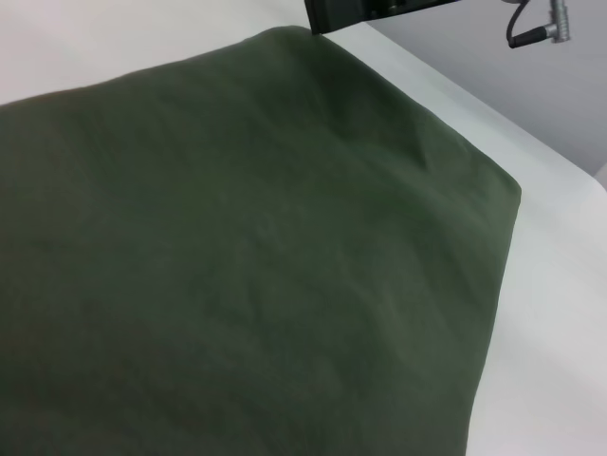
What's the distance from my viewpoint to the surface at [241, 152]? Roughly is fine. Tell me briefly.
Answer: Estimated at 33 cm.
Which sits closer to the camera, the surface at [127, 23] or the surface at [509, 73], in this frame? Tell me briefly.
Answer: Pretty sure it's the surface at [127, 23].
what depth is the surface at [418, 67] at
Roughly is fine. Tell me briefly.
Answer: I'd say 72 cm.
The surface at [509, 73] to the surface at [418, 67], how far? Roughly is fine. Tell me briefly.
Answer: About 14 cm.
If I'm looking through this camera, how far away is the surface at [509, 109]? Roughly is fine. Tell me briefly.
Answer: About 78 cm.
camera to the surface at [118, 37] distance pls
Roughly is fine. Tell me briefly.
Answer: Approximately 39 cm.
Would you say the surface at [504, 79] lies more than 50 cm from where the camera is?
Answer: yes
